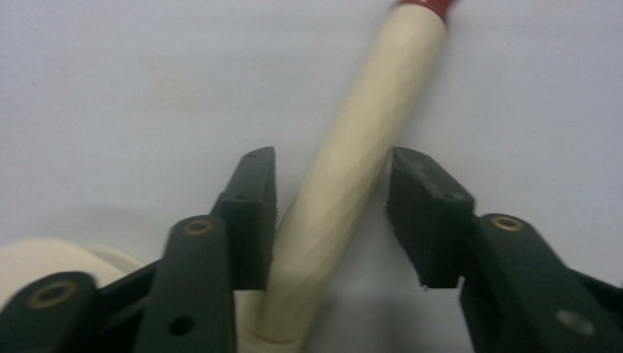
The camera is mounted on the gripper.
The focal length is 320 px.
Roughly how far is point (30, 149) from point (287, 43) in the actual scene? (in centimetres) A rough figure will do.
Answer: Around 11 centimetres, point to point.
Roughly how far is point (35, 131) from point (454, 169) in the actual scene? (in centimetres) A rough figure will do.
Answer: Around 16 centimetres, point to point.
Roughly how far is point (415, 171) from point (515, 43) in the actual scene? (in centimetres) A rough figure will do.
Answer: Around 9 centimetres, point to point.
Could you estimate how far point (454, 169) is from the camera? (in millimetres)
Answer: The depth is 115 millimetres.
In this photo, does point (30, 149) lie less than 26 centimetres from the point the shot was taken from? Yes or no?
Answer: yes
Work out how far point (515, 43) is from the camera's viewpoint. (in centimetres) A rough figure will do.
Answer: 13 centimetres or so.
